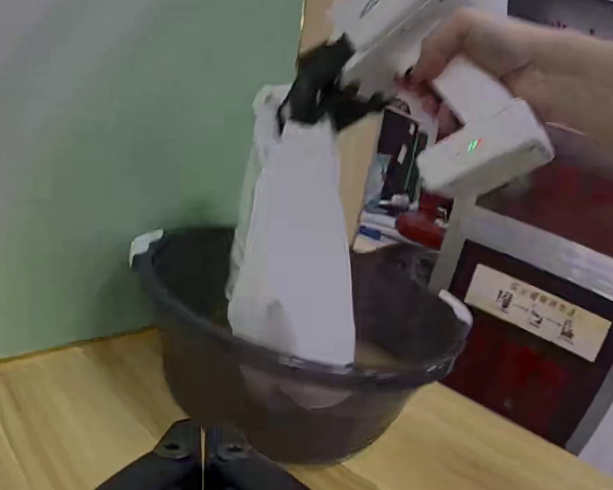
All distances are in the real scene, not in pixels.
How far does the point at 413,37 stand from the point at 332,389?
27.5 cm

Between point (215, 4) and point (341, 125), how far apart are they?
0.25 meters

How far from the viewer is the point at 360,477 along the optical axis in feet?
1.19

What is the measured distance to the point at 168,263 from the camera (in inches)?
17.01

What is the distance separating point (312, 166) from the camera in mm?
354

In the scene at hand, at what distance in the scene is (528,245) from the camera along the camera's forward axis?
101.1 centimetres

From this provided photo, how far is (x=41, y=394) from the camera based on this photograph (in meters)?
0.32

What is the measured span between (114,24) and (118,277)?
1.025ft

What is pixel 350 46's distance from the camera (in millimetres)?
303

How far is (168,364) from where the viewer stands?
38.6cm

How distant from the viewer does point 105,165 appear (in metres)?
0.39

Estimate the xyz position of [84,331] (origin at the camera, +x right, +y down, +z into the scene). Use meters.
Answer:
(-0.279, 0.113, 0.429)

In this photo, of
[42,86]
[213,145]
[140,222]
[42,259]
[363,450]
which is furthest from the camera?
[213,145]

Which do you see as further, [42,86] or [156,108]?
[156,108]

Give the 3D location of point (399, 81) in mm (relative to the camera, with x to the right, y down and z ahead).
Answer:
(85, -137, 312)

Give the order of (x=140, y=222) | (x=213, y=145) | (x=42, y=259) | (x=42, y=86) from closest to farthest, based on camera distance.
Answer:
(x=42, y=86) < (x=42, y=259) < (x=140, y=222) < (x=213, y=145)

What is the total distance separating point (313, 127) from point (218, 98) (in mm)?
206

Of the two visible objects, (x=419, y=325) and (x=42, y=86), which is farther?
(x=419, y=325)

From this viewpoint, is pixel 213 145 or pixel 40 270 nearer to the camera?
pixel 40 270

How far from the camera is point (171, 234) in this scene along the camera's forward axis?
46.8 cm

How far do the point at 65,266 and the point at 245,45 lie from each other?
0.39 meters

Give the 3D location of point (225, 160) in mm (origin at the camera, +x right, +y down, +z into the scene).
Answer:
(-113, -122, 538)

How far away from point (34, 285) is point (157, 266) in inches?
5.82
